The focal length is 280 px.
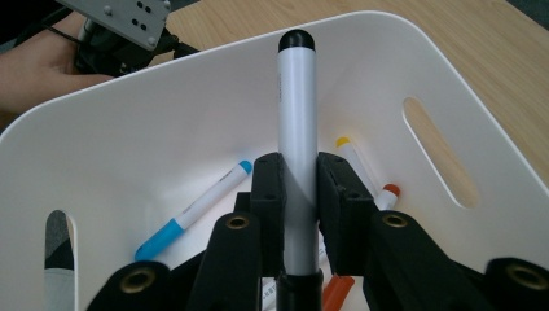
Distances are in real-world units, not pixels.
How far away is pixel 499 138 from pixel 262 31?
31.3cm

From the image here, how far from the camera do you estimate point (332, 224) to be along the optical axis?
8.3 centimetres

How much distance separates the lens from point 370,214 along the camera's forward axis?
76mm

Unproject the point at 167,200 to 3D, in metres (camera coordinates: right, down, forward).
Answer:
(-0.106, 0.044, 0.283)

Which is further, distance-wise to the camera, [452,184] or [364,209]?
[452,184]

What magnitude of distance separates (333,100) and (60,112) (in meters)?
0.20

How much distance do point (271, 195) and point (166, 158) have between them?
0.656 feet

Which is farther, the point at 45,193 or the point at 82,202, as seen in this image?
the point at 82,202

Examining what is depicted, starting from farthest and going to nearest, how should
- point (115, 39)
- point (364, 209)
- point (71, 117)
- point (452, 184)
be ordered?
1. point (452, 184)
2. point (115, 39)
3. point (71, 117)
4. point (364, 209)

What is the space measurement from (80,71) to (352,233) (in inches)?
11.62

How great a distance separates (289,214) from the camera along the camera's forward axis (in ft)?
0.33

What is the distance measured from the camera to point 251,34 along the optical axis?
37.6 centimetres

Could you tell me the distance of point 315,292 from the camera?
99 millimetres

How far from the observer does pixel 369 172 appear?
27.4 cm

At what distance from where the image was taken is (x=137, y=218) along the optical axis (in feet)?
0.87

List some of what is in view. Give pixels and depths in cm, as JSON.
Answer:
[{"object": "black-capped marker", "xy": [297, 123], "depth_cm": 9.9}]

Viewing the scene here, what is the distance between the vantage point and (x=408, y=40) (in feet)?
0.58

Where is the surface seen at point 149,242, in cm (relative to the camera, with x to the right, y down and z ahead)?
(-11.1, 7.8, 25.2)
